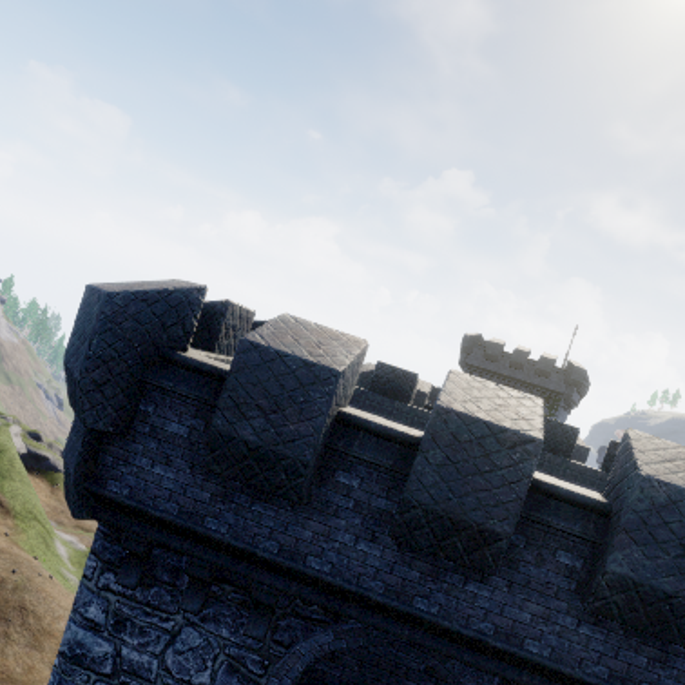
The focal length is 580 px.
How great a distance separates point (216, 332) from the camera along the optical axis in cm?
1047

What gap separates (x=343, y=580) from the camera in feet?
23.9

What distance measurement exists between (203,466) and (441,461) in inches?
128

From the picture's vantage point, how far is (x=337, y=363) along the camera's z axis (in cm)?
730

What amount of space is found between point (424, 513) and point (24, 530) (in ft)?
119

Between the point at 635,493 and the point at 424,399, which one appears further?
the point at 424,399

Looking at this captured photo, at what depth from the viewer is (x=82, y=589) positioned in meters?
8.62

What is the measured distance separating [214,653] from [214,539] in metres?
1.87

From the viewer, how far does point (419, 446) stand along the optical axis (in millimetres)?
6828

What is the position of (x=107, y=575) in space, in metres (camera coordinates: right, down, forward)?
(-3.42, 3.48, 8.48)

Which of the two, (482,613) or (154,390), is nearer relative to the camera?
(482,613)

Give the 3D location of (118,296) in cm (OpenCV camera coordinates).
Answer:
(-284, -52, 784)

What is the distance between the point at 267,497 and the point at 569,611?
4148 millimetres

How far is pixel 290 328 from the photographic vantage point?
8.04 meters

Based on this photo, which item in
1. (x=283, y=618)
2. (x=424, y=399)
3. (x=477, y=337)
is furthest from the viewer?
(x=477, y=337)

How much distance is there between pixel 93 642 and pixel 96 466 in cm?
274

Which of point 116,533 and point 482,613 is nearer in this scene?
point 482,613

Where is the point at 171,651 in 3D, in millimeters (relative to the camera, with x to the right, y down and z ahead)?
(-2468, 4530, 8169)

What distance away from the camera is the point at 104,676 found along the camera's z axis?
833 cm

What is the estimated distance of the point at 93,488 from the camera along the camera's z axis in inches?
318

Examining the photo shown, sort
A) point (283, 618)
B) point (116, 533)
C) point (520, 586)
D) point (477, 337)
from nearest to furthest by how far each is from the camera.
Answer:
point (520, 586) → point (283, 618) → point (116, 533) → point (477, 337)

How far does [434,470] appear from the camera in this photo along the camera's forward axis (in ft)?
22.1

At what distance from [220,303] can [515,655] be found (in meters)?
7.30
